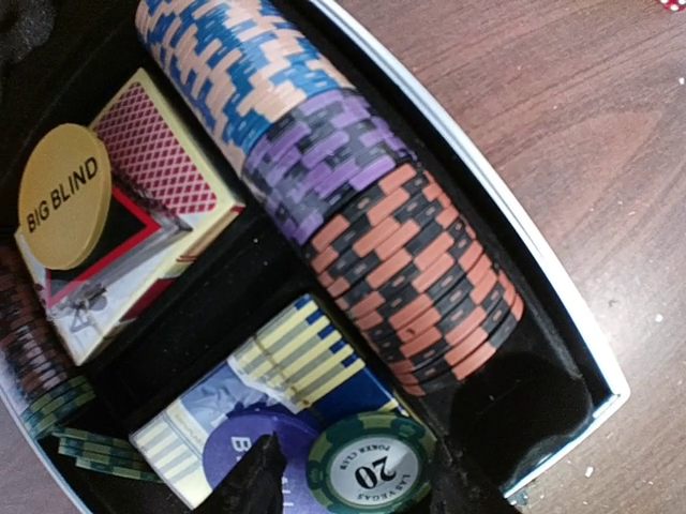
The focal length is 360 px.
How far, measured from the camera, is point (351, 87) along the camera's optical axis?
0.271 ft

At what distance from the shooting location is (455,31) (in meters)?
0.111

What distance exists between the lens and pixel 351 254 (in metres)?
0.077

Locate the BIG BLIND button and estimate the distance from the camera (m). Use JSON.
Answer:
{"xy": [64, 196], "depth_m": 0.086}

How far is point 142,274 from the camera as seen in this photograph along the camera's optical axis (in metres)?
0.100

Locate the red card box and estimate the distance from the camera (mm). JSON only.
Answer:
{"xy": [161, 161], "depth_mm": 97}

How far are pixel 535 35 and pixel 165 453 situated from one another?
0.681 feet

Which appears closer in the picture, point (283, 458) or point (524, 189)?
point (283, 458)

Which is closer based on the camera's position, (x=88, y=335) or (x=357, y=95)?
(x=357, y=95)

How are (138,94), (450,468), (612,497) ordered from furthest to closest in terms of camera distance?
1. (612,497)
2. (138,94)
3. (450,468)

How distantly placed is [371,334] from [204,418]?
0.063 metres

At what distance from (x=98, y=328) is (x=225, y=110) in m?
0.086

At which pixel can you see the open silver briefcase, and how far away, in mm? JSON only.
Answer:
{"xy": [568, 359], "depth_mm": 91}

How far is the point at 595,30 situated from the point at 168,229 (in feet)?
0.579

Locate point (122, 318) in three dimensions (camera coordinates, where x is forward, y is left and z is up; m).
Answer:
(0.103, 0.077, -0.017)

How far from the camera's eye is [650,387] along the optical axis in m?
0.113

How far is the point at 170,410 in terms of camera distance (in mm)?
103

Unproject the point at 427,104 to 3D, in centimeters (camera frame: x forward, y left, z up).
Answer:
(8.3, -1.9, 4.1)

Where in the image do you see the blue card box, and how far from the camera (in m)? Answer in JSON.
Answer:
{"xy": [273, 391], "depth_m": 0.099}

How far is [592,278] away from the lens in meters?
0.113

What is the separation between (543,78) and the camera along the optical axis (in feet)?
0.359
